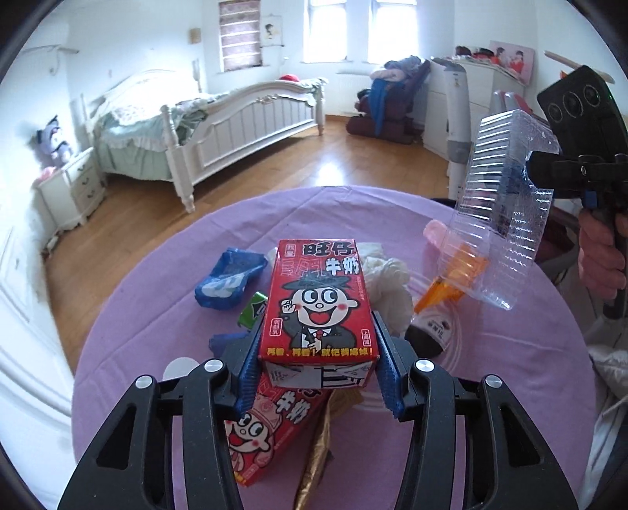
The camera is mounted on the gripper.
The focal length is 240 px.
So how far away from us is pixel [371, 339] in this picture?
Answer: about 9.2 centimetres
Okay, the white bed at [236, 122] versus the red milk carton at [319, 302]: which one's closer to the camera?
Answer: the red milk carton
How far back from the lens is pixel [205, 140]?
Answer: about 126.8 centimetres
